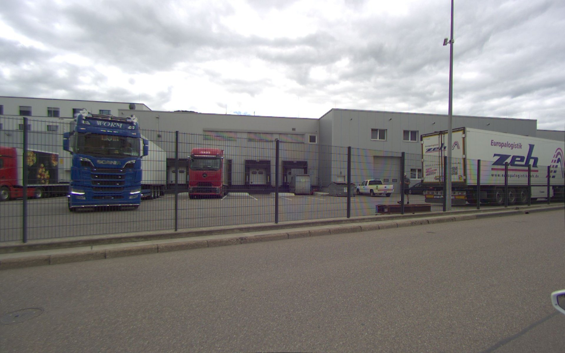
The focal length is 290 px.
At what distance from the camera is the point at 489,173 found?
1595 centimetres

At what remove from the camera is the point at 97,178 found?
11126mm

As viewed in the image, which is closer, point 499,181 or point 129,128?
point 129,128

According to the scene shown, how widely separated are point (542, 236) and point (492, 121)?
38.4 m

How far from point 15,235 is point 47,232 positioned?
50 cm

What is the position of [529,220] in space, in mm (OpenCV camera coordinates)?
(8812, 1464, 10443)

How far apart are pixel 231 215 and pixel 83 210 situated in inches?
238

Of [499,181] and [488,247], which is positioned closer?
[488,247]

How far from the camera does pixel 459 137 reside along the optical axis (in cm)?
1474

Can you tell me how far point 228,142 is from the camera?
127ft

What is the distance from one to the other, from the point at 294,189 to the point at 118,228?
2909 centimetres

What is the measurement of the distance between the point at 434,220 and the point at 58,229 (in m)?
11.0

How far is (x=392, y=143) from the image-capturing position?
1421 inches

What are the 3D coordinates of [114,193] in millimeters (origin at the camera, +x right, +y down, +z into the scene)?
(-6754, 572, 11507)

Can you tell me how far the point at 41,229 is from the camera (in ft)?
21.6

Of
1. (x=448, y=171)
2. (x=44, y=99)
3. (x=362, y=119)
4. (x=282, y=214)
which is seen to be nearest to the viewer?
(x=282, y=214)

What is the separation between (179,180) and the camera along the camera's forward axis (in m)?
37.7

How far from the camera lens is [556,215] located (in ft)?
38.9

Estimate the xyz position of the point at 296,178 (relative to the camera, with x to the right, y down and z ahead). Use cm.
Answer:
(145, -2, 3540)

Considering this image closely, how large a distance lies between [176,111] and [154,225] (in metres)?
33.5

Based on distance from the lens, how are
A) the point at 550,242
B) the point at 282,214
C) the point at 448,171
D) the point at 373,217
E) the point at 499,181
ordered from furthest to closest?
the point at 499,181 > the point at 448,171 > the point at 282,214 > the point at 373,217 > the point at 550,242

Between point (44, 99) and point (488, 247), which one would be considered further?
point (44, 99)

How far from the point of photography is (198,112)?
37.9 m
